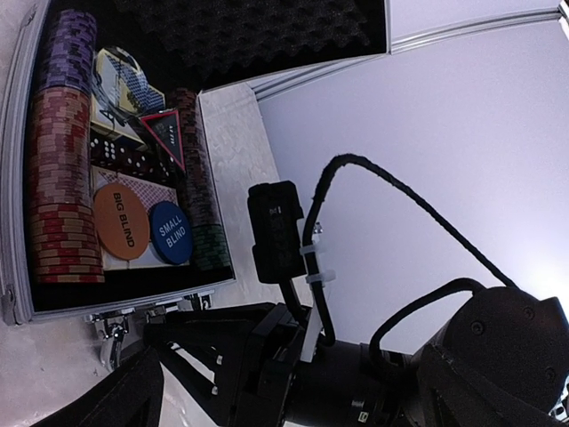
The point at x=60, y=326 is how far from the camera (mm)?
135 millimeters

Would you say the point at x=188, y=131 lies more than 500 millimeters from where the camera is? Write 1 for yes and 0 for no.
0

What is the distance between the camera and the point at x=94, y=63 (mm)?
172 millimeters

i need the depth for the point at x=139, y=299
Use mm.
164 millimeters

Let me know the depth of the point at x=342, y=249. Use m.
0.714 meters

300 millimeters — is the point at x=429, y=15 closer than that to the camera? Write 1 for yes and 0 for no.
0

